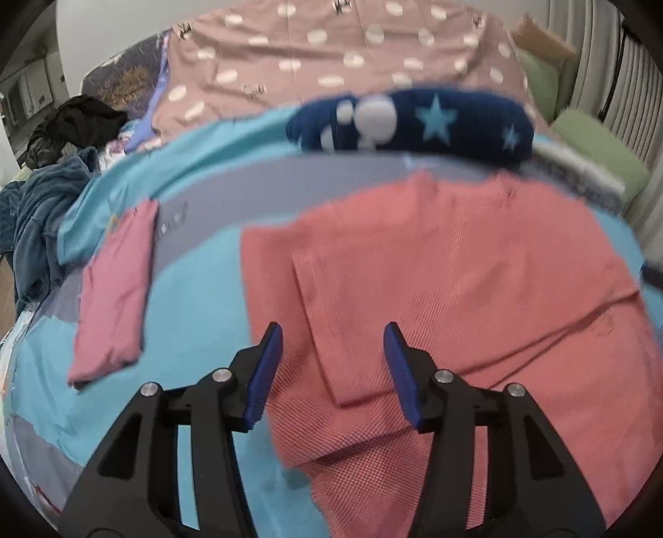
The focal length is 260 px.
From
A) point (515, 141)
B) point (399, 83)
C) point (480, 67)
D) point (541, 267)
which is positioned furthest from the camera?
point (480, 67)

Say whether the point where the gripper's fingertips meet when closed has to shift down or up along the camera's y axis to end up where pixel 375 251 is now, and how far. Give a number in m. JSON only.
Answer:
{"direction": "up", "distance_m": 0.042}

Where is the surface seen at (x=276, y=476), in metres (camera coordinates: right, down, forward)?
(-0.028, 0.111, 0.095)

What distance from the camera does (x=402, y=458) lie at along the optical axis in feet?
0.305

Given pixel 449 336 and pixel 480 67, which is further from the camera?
pixel 480 67

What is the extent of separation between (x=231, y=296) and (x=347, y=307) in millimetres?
83

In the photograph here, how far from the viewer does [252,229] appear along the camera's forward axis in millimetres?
167

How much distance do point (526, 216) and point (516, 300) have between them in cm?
11.2

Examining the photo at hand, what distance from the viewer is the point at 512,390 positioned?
0.204 feet

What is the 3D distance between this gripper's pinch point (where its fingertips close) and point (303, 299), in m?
0.029

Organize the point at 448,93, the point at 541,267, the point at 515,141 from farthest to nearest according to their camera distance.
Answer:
the point at 448,93, the point at 515,141, the point at 541,267

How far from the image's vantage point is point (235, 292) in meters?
0.170

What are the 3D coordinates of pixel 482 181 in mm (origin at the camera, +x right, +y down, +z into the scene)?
(174, -94, 245)

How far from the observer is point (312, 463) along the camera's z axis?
9.3 centimetres

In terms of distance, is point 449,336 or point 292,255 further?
point 292,255

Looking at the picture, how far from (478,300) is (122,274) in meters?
0.377

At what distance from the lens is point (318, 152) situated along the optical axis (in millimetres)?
364

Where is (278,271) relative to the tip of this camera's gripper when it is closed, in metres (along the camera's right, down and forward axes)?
(-0.032, -0.029, 0.025)

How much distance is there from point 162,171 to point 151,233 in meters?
0.197

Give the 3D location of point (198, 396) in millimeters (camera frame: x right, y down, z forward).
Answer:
(-42, 42, 64)

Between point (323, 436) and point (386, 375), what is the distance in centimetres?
4.5

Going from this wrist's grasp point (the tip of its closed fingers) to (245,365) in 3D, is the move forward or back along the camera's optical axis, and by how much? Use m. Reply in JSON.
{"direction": "back", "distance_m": 0.046}

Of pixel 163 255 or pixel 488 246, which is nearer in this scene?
pixel 488 246

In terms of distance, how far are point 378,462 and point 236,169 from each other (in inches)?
13.77

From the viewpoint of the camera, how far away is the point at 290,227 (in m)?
0.178

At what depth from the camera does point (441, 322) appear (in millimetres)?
139

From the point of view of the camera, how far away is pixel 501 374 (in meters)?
0.115
